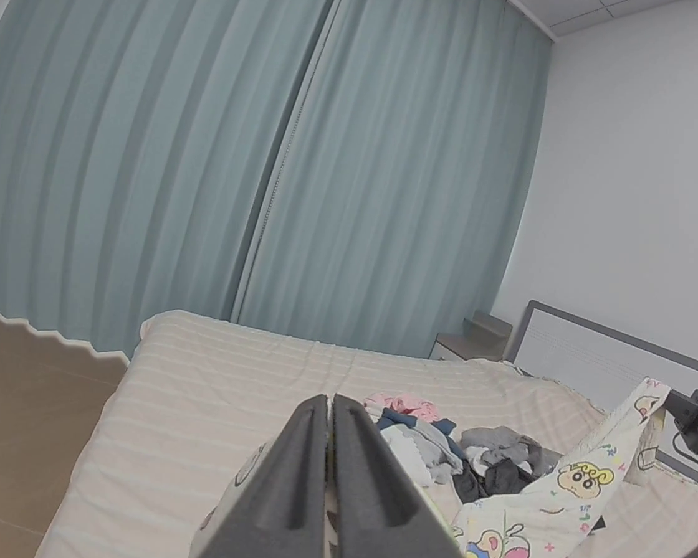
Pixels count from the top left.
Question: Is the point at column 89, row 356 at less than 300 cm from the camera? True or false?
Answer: True.

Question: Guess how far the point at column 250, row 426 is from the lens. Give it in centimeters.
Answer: 76.7 cm from the camera.

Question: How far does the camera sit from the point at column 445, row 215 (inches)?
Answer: It's roughly 74.6 in from the lens.

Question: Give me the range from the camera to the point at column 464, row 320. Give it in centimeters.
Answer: 220.8 cm or so.

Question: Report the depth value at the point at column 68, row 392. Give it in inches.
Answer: Its depth is about 40.6 in.

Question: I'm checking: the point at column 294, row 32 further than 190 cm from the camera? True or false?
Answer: False.

